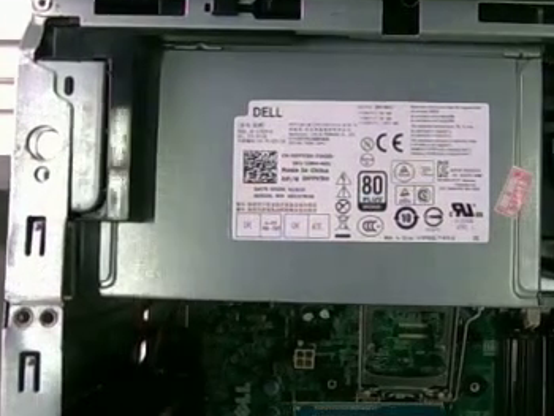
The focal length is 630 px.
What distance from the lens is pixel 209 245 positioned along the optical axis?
0.629 feet

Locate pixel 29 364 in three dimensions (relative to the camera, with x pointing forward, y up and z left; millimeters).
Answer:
(180, -44, 69)

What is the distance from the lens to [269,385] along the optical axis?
321 mm

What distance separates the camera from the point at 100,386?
0.757 feet

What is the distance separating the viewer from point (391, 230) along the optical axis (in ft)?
0.613

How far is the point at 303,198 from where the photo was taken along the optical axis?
0.622 feet

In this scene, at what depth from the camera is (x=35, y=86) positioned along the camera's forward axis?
0.185 m

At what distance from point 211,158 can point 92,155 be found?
34 millimetres

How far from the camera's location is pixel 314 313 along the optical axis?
1.079 ft

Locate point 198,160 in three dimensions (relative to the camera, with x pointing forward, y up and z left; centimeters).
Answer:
(19.3, 1.4, 2.3)

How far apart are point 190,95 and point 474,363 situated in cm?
21.4

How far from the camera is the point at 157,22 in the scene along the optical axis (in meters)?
0.186

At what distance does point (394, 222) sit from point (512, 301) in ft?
0.140

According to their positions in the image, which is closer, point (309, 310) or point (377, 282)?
point (377, 282)

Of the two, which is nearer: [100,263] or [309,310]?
[100,263]

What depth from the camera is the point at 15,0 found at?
36.9 cm

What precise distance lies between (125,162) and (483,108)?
0.107 metres

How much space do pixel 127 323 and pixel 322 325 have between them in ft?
0.350

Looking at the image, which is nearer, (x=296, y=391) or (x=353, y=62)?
(x=353, y=62)

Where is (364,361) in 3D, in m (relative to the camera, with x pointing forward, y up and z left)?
(0.323, -0.080, -0.046)

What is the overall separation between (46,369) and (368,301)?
9.3 centimetres
